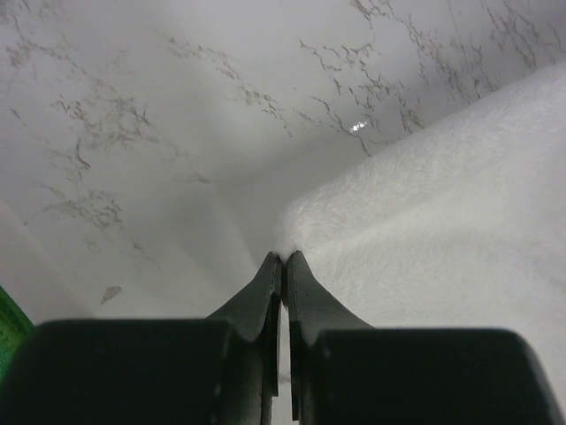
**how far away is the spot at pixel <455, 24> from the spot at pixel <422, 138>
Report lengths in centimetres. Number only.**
13.4

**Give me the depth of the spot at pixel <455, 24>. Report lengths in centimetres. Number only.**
25.9

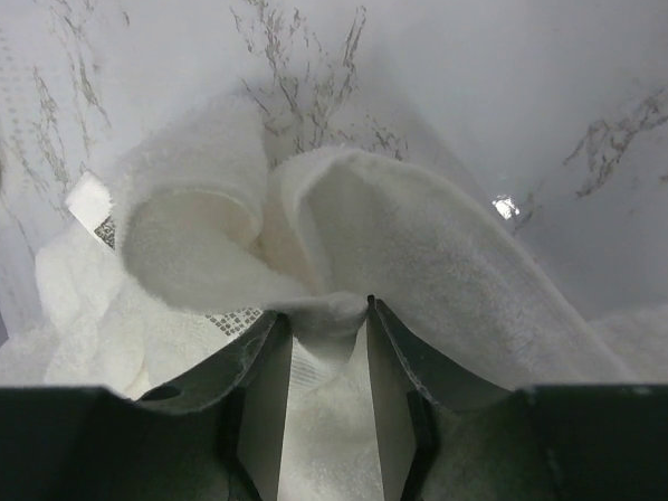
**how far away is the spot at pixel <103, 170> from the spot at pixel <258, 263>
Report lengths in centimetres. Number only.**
19.5

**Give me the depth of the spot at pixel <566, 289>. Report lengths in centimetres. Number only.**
11.7

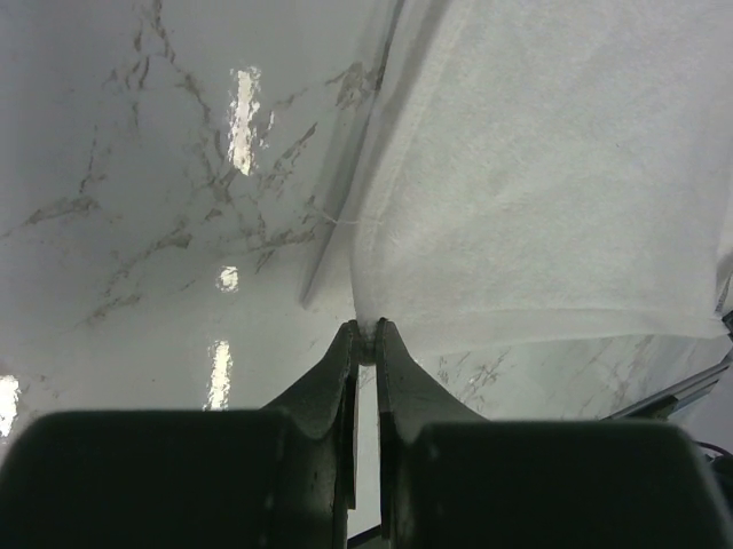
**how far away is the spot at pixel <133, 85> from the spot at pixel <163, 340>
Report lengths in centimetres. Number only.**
8.1

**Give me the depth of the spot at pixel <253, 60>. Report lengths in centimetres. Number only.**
12.2

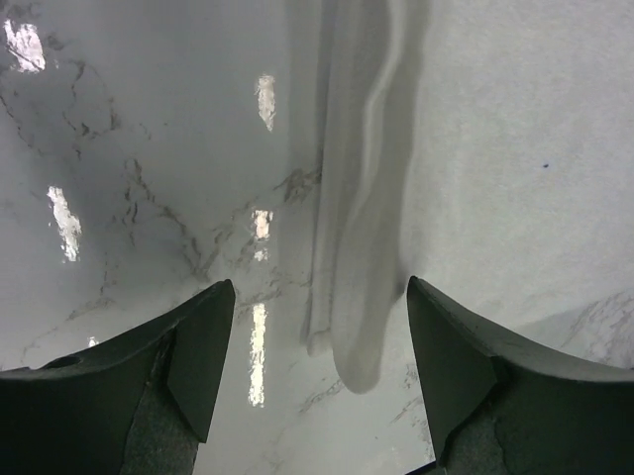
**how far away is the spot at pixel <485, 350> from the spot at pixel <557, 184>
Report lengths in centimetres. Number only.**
14.1

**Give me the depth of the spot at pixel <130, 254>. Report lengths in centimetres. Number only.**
13.8

